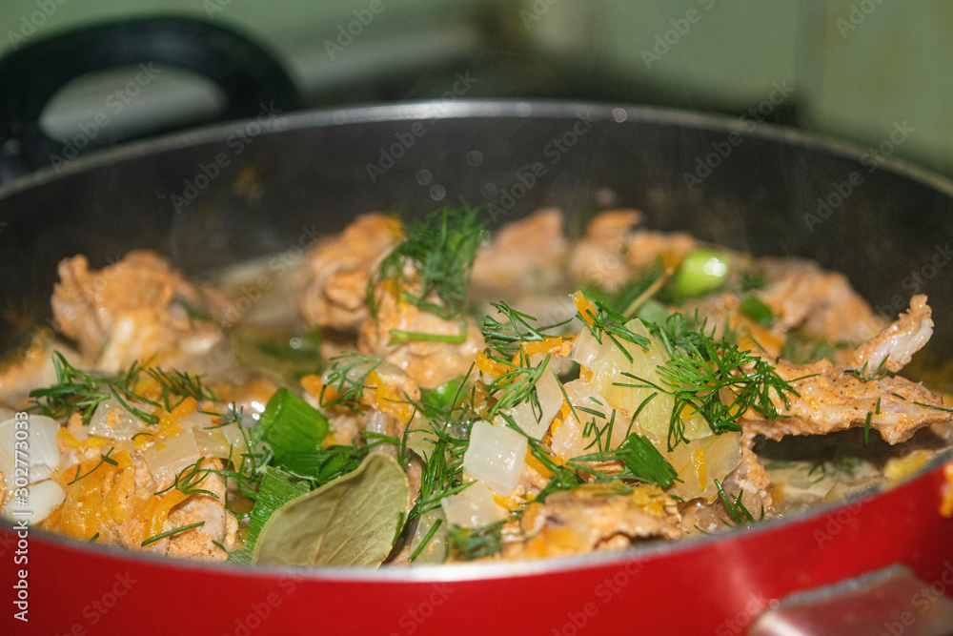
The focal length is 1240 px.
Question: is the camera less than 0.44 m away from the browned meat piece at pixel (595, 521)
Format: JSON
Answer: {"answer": true}

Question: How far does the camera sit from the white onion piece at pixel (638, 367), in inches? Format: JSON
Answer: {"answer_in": 12.6}

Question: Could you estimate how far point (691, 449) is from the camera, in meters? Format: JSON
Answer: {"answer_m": 0.317}

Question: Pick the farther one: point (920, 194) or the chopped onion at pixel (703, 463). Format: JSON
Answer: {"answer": "point (920, 194)"}

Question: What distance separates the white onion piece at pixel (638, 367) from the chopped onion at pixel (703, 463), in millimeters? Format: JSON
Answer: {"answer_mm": 29}

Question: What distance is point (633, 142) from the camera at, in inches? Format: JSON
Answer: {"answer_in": 18.9}

